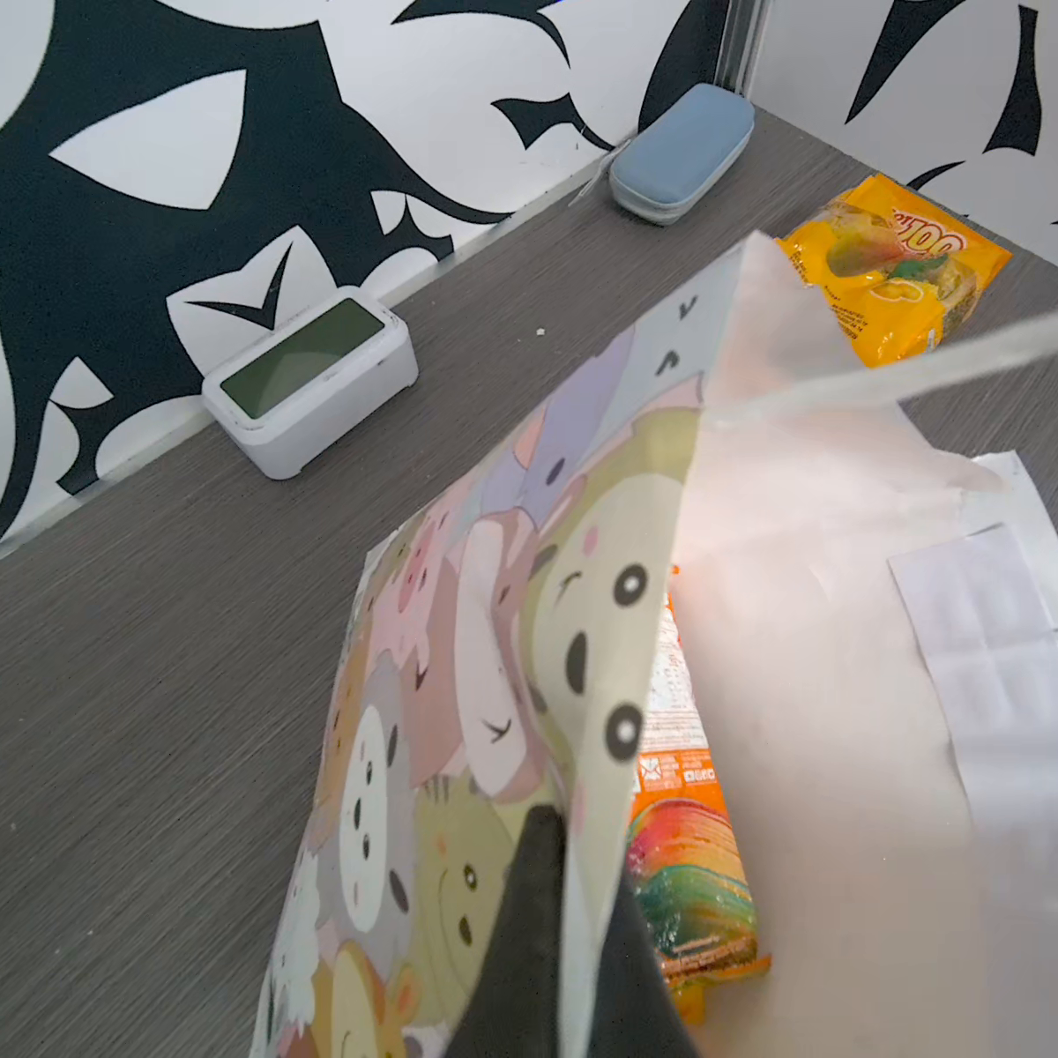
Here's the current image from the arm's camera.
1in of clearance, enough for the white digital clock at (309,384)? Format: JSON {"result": false}
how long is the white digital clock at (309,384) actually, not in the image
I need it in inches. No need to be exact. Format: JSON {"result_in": 5}
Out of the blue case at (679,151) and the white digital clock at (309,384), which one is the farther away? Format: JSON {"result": "blue case"}
